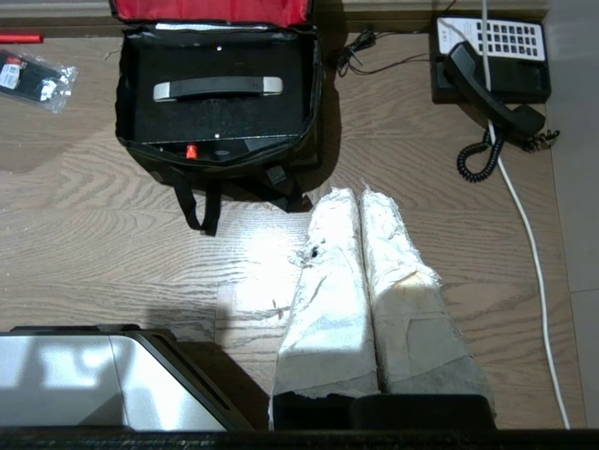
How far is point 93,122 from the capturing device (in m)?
0.807

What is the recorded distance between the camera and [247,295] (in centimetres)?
70.7

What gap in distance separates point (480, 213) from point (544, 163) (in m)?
0.157

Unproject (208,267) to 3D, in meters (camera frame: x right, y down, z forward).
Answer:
(-0.160, 0.076, 0.724)

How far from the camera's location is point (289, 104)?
62.4cm

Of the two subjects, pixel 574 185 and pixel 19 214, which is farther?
pixel 19 214

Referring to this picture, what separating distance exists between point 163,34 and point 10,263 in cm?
49.3

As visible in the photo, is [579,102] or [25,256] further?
[25,256]

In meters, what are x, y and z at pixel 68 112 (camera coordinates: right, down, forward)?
(-0.455, -0.220, 0.816)

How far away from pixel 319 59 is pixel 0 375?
576 mm

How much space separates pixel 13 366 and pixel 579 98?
34.57 inches

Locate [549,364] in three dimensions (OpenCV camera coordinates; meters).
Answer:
(0.418, 0.233, 0.643)

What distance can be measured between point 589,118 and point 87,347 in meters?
0.775

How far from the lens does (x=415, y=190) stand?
0.729 meters

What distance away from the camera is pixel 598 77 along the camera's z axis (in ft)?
1.944

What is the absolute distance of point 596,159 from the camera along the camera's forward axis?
1.958 feet

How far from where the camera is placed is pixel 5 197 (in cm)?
78.4

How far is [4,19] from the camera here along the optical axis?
2.706ft

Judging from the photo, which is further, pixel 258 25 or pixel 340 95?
pixel 340 95

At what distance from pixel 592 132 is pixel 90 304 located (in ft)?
2.908

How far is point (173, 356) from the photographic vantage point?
470 millimetres
